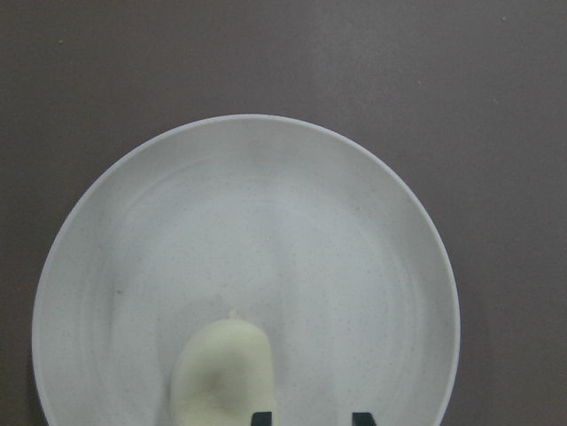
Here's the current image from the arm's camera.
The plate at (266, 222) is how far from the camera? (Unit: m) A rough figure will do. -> Somewhere near 0.23 m.
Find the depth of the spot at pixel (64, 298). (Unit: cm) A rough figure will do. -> Approximately 20 cm.
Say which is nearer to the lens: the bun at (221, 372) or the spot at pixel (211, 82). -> Should be the bun at (221, 372).
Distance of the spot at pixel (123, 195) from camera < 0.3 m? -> yes
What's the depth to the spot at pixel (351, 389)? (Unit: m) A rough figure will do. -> I'd estimate 0.21 m.
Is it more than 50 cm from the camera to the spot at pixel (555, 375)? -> no
